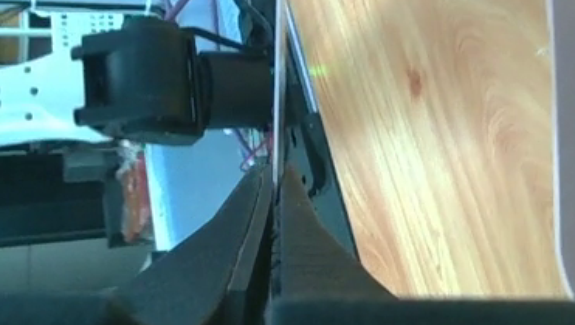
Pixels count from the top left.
1. I want the one farther from the camera, the surface at (273,234) or the surface at (329,118).
The surface at (329,118)
2. Of the two, the surface at (254,150) and the surface at (386,102), which one is farther back?
The surface at (254,150)
3. In terms of distance to the camera, which is greater: the surface at (93,226) or the surface at (177,205)?
The surface at (93,226)
